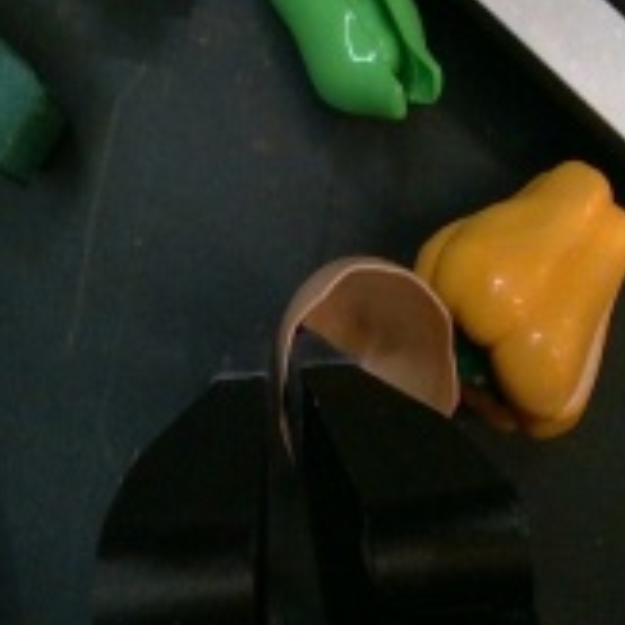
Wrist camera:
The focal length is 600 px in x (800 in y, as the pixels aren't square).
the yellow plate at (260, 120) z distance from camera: yellow plate not found
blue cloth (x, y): not in view
orange squash (x, y): (531, 281)
